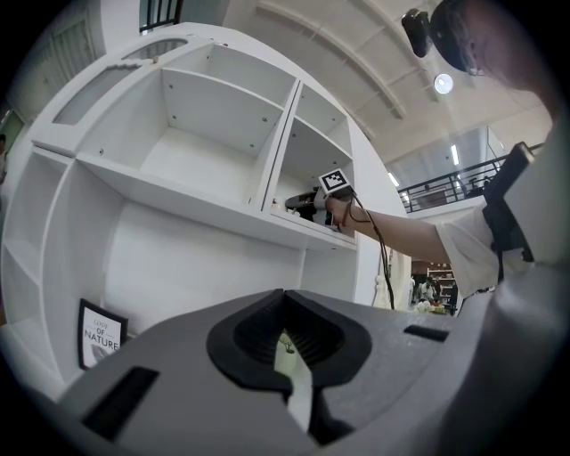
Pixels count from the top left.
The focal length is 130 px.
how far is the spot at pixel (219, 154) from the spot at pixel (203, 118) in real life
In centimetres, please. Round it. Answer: I'd say 14 centimetres.
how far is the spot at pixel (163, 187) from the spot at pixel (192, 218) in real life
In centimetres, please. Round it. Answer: I'd say 21 centimetres.
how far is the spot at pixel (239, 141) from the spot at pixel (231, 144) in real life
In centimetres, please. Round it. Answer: I'd say 4 centimetres.
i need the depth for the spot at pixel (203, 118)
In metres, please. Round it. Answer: Maybe 0.34 metres.
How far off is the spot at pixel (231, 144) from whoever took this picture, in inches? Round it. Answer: That's 18 inches.
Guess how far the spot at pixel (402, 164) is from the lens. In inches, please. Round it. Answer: I'd estimate 144 inches.
